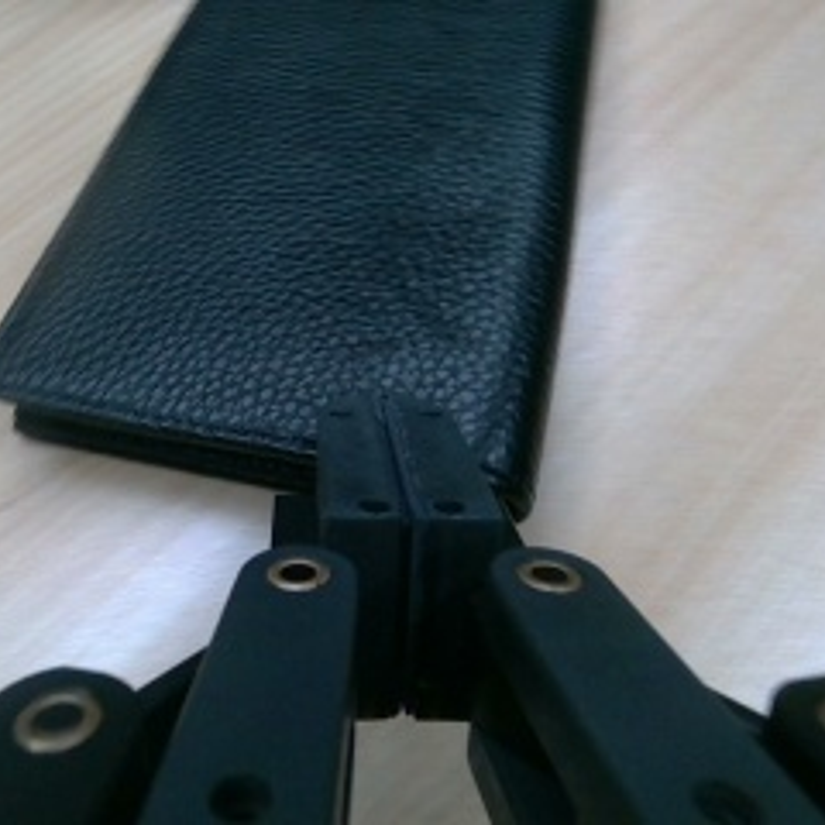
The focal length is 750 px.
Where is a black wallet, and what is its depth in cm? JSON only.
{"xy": [307, 252], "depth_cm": 12.9}
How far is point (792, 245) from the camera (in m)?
0.140
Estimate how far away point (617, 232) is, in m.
0.147
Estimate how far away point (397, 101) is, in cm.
15.7
